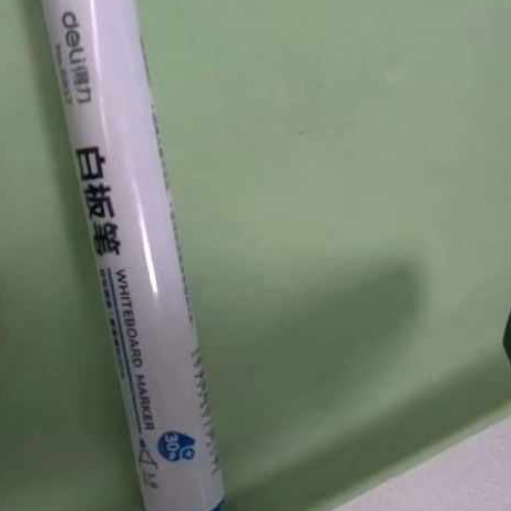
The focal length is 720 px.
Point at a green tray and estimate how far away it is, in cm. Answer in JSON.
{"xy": [471, 104], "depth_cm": 13.9}
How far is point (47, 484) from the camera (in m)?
0.15
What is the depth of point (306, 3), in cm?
13.1
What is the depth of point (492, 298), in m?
0.15
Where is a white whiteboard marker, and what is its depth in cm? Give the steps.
Pixel: (140, 269)
Edges: (94, 245), (174, 229)
Apparent span = sqrt((174 - 94)^2 + (245 - 229)^2) = 82 px
Real span: about 1.4 cm
Depth = focal length * real span / apparent span = 720 * 1.4 / 82 = 12.3 cm
